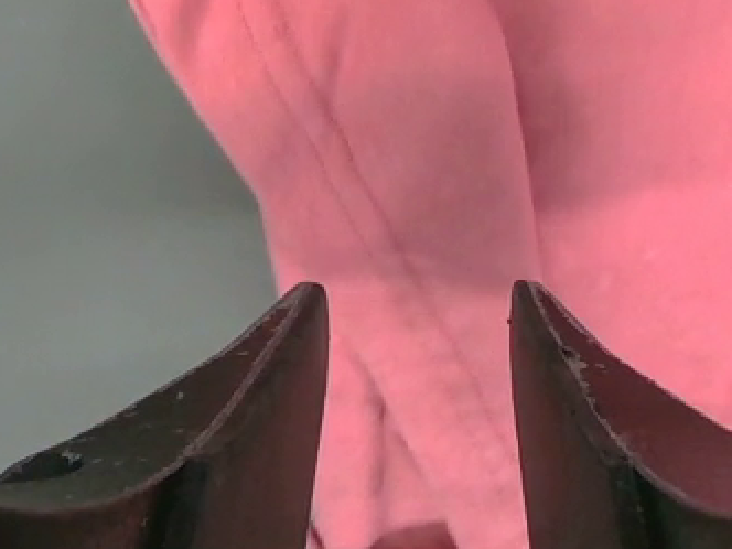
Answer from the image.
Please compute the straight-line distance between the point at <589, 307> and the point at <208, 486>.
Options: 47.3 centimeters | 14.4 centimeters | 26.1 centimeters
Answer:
14.4 centimeters
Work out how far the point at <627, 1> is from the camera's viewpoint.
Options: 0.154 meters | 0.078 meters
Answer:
0.154 meters
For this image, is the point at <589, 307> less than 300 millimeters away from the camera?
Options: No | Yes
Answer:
Yes
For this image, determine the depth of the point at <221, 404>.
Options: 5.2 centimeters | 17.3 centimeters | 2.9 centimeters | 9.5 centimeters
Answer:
9.5 centimeters
